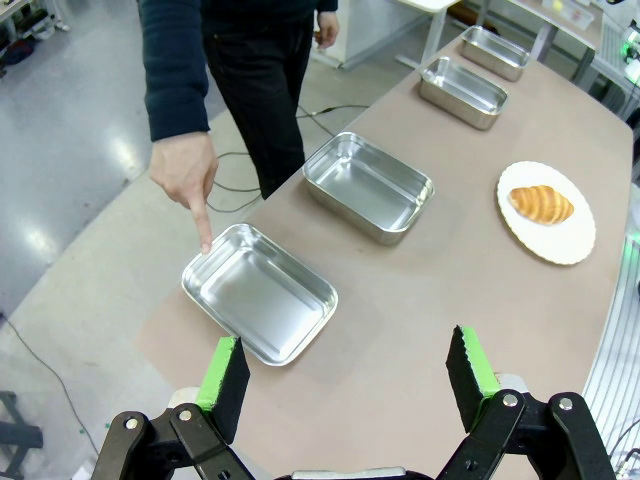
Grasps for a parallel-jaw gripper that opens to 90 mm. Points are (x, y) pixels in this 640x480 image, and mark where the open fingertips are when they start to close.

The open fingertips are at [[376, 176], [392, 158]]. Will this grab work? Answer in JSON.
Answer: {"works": true}

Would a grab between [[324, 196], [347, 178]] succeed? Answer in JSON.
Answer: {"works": false, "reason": "too_narrow"}

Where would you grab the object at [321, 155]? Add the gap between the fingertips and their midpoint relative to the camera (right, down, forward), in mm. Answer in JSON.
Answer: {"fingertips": [[312, 211], [336, 193]], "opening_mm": 51, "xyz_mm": [7, -66, 550]}

